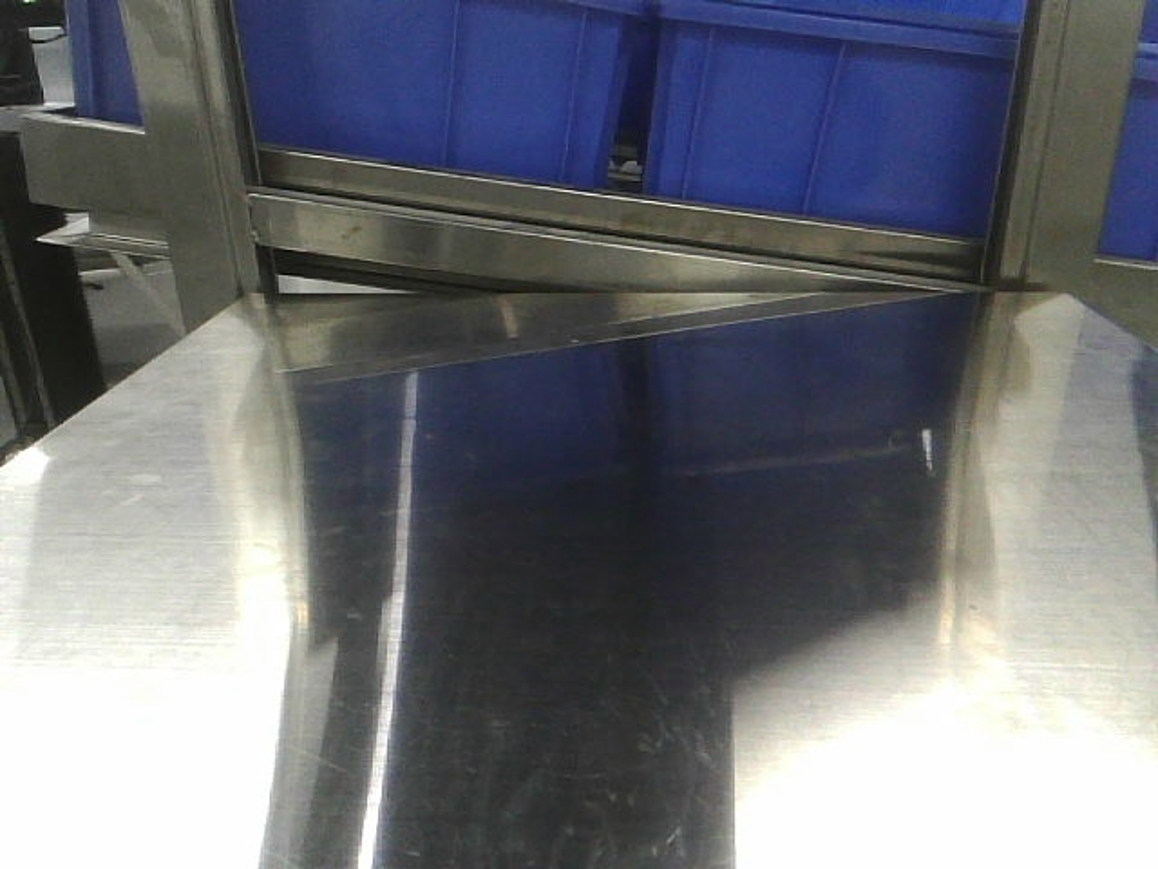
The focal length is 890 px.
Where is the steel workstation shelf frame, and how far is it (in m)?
(210, 200), 0.674 m
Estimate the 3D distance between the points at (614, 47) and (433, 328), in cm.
27.5
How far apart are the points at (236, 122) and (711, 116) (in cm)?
36.7
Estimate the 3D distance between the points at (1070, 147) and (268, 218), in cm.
58.9
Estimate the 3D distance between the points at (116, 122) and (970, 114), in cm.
69.6
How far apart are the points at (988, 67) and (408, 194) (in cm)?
46.2
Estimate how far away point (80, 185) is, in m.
0.721
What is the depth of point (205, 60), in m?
0.634
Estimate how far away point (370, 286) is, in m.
0.761
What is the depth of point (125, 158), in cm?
70.5
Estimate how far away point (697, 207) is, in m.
0.728
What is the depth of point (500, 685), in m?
0.280
